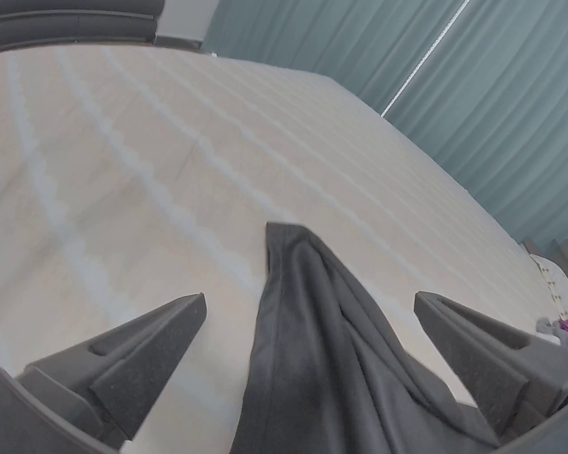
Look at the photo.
1. I'd like the distance from the camera to the spot at [267, 33]. (Unit: cm)
Approximately 127.2 cm.
2. Which lies at the greater depth: the spot at [477, 263] or the spot at [314, 107]?
The spot at [314, 107].
3. What distance is the spot at [240, 298] from the camera at, in cm?
Approximately 15.7 cm.
